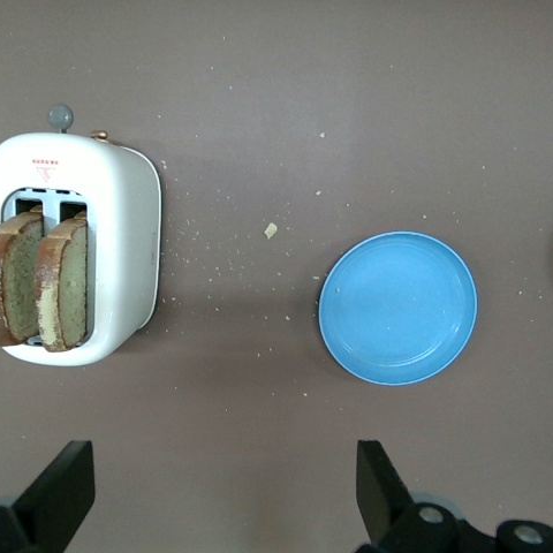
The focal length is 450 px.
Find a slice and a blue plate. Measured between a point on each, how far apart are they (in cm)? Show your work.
Slice: at (6, 256), depth ≈ 35.0 cm
Blue plate: at (398, 296), depth ≈ 57.3 cm
Gap in the image plane ≈ 38.2 cm
Depth gap = 57.3 − 35.0 = 22.3 cm
Total distance = √(gap in the image plane² + depth gap²) = √(38.2² + 22.3²) = 44.2 cm
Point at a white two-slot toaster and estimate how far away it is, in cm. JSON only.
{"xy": [70, 173], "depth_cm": 39.9}
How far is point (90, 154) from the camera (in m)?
0.400
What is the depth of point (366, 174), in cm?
55.1
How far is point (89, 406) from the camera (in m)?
0.614
